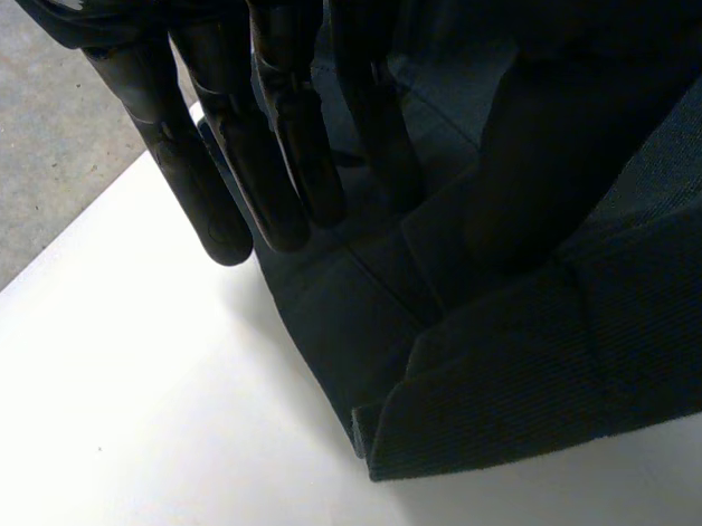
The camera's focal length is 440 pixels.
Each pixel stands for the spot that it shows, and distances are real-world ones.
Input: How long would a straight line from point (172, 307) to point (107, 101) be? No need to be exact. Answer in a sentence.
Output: The distance of point (172, 307) from point (107, 101) is about 378 mm.
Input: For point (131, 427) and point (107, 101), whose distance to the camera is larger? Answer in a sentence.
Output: Of the pair point (131, 427) and point (107, 101), the one farther out is point (107, 101).
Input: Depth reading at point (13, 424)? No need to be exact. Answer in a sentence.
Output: Point (13, 424) sits 217 mm from the camera.
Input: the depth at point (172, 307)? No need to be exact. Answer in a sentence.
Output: The range from the camera to point (172, 307) is 204 mm.
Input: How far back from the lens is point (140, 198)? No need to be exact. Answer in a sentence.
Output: The depth of point (140, 198) is 366 mm.
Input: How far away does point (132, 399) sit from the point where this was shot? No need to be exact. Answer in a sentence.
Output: The distance from the camera to point (132, 399) comes out to 171 mm.
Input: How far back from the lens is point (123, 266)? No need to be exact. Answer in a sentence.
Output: Point (123, 266) appears at a camera distance of 280 mm.
